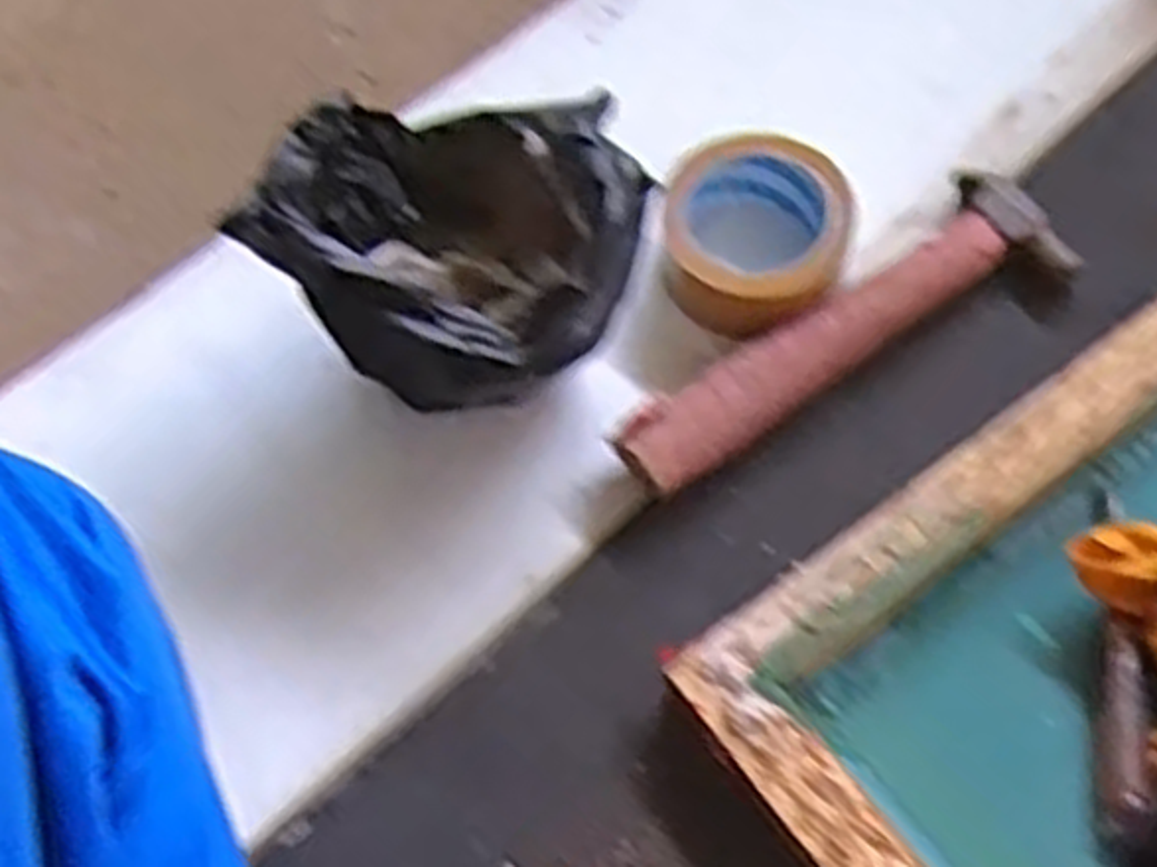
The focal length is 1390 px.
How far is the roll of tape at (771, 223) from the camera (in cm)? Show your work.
Edge pixels: (746, 131), (746, 338)
Real span ≈ 10.8 cm
Span in pixels = 338 - 131 = 207 px
Depth = focal length · real span / span in pixels = 1390 · 10.8 / 207 = 72.5 cm
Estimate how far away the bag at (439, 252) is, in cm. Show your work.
Edge pixels: (218, 227), (641, 227)
Real span ≈ 20.6 cm
Span in pixels = 641 - 218 = 423 px
Depth = focal length · real span / span in pixels = 1390 · 20.6 / 423 = 67.7 cm
